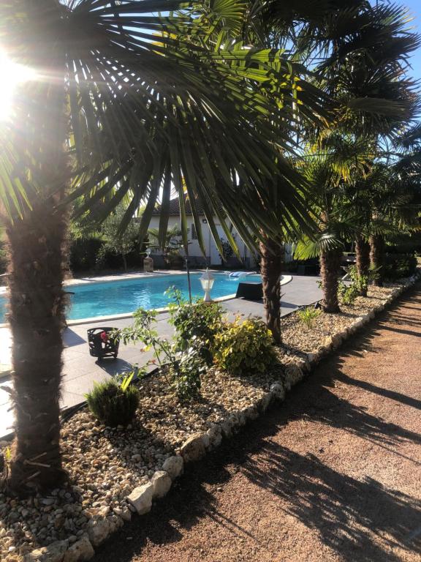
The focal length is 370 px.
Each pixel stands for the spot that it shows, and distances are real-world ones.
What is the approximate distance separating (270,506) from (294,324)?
6.39 m

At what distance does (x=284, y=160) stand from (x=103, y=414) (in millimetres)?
3233

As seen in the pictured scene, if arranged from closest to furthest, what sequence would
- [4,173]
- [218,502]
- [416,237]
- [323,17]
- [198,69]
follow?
[4,173] → [198,69] → [218,502] → [323,17] → [416,237]

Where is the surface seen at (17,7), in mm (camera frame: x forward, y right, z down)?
(2127, -1115, -1581)

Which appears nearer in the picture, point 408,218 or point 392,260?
point 408,218

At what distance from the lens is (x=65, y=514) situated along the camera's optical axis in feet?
9.17

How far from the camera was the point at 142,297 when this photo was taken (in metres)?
17.2

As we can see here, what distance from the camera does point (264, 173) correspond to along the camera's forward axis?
230 cm

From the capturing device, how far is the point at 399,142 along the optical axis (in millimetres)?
9758

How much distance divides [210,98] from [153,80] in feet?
1.21

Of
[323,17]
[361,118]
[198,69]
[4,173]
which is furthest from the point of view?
[361,118]

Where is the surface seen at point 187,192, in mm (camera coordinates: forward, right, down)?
(2031, -127, -491)

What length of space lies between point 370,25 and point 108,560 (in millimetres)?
8042

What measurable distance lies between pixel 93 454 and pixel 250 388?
7.72 ft

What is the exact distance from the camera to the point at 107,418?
405 centimetres

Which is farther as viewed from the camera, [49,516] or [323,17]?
[323,17]

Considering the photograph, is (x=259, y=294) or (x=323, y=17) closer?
(x=323, y=17)

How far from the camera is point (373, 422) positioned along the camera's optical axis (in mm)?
4715

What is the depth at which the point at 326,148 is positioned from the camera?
292 inches

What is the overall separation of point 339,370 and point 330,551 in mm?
4188

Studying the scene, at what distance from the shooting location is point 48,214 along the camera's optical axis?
106 inches

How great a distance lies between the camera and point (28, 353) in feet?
9.09

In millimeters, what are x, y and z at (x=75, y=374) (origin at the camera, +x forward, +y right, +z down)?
(5938, -2180, 1506)
